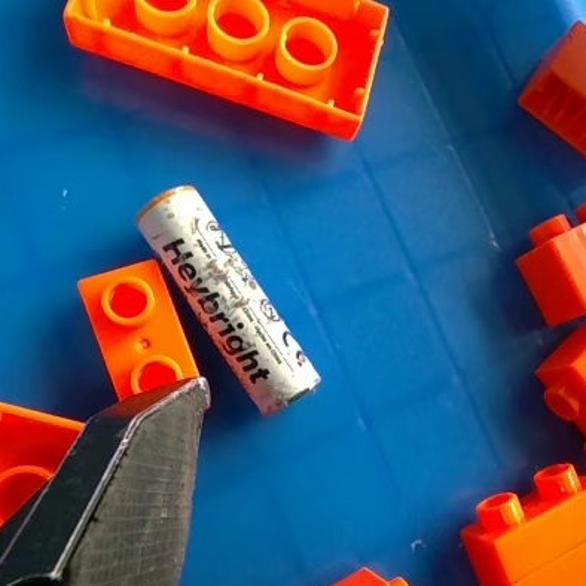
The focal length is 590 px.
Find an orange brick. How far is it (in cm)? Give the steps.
Position in the image: (136, 326)
Opposite edges: (98, 342), (175, 314)
Span in the image = √((175 − 98)² + (342 − 314)²) = 82 px
Physical span ≈ 1.4 cm
Depth = focal length × physical span ÷ span in the image = 590 × 1.4 ÷ 82 = 10.1 cm
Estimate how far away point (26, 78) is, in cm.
11.7
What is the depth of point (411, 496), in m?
0.125
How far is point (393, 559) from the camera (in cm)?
12.1
